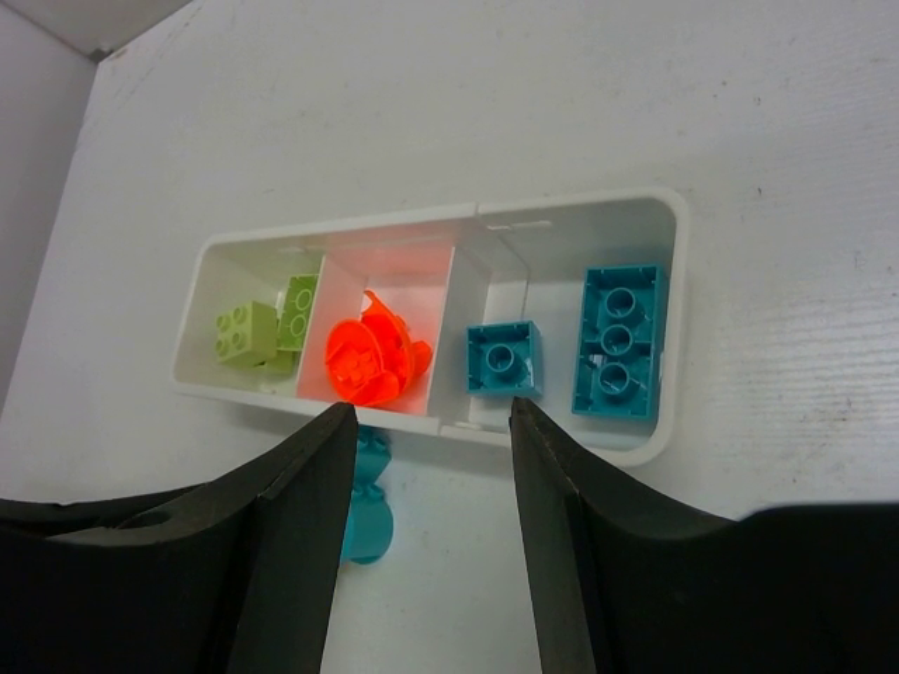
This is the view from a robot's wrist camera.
The gap between the jaw tips and the cyan-blue lego near <625, 298> is about twelve centimetres.
To line the gripper up with the yellow-green lego near <247, 329>, it needs to move eleven centimetres left.
The remaining forward travel before the fingers are even with the yellow-green lego near <247, 329> is thirteen centimetres.
